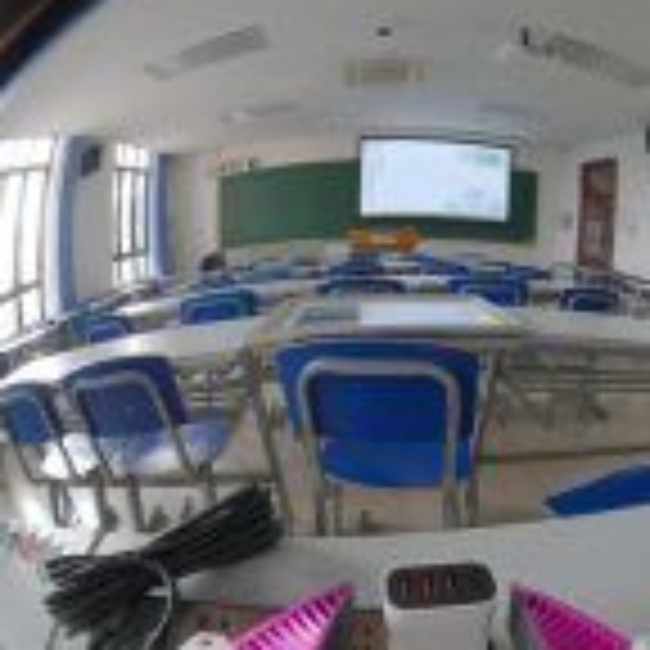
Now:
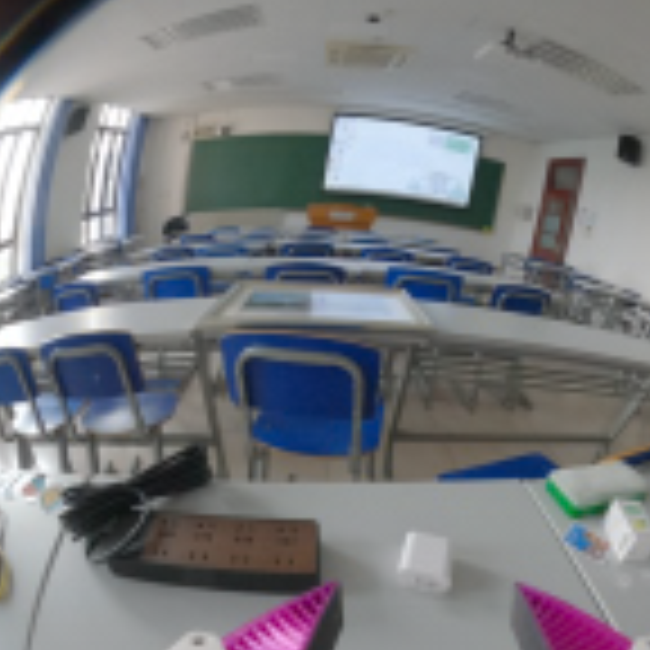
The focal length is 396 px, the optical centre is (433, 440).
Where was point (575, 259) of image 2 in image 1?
[622, 262]
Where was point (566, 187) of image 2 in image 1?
[602, 190]
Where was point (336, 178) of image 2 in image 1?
[371, 203]
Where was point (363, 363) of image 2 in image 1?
[458, 370]
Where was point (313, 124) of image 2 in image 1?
[340, 150]
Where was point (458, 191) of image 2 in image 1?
[496, 206]
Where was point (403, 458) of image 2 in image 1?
[489, 484]
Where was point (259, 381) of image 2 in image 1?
[327, 402]
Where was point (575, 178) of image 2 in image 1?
[609, 179]
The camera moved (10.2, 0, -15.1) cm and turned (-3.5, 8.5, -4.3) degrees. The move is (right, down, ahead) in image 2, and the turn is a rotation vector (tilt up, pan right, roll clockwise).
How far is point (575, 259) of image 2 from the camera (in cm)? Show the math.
Match in image 1: (622, 262)
Lens distortion: too large to triangulate
Depth by eye ≈ 529.4 cm
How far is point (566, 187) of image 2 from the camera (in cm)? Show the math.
Match in image 1: (602, 190)
Lens distortion: too large to triangulate
Depth by eye ≈ 519.7 cm
